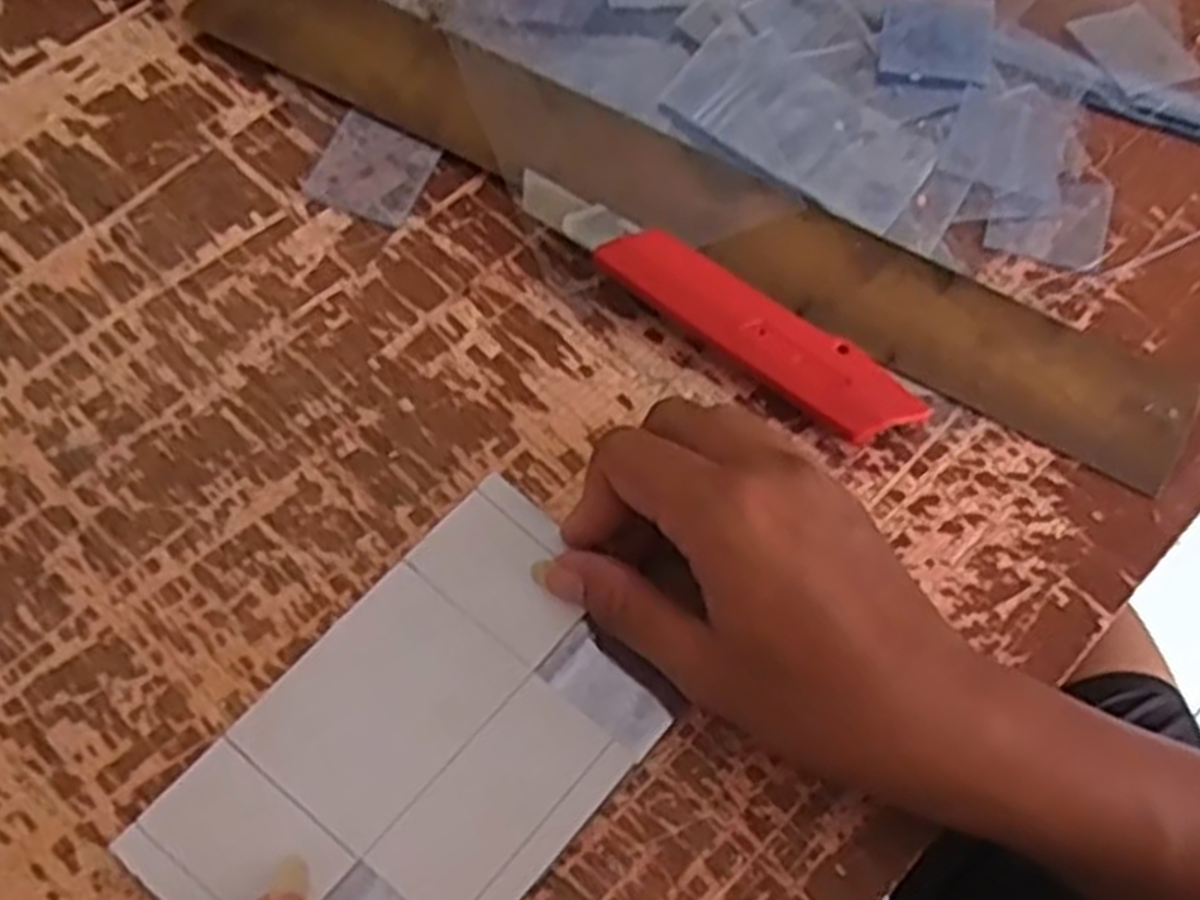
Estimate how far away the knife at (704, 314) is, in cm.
40.3
